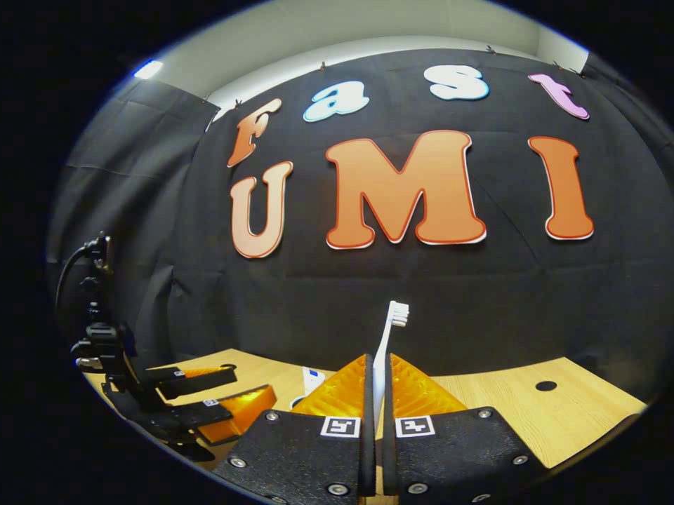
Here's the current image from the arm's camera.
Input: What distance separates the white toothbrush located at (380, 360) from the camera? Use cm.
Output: 12.5 cm, roughly.
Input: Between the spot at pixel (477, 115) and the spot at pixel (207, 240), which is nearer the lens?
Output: The spot at pixel (477, 115) is closer to the camera.
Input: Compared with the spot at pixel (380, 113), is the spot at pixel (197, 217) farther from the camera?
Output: Yes.
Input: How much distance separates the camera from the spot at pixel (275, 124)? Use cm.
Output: Looks like 66.9 cm.
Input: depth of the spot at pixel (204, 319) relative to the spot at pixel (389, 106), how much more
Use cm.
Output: The gap is 21.5 cm.
